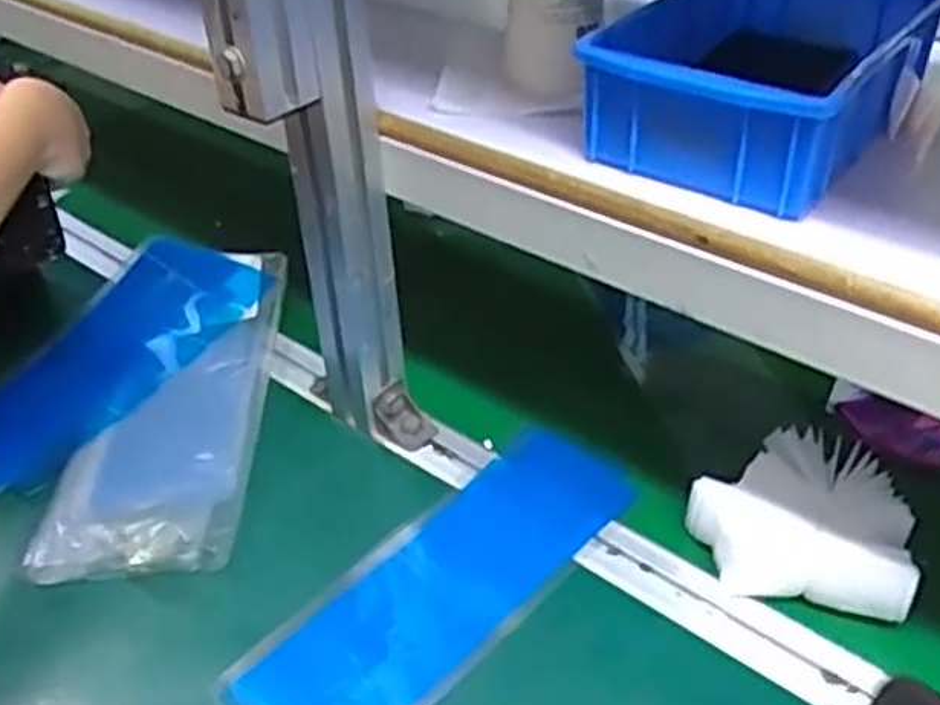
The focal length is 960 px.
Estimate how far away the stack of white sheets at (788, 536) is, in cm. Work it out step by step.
Edge pixels: (684, 524), (915, 524)
Physical span ≈ 13.7 cm
Apparent span = 915 - 684 = 231 px
Depth = focal length × physical span / apparent span = 960 × 13.7 / 231 = 56.9 cm
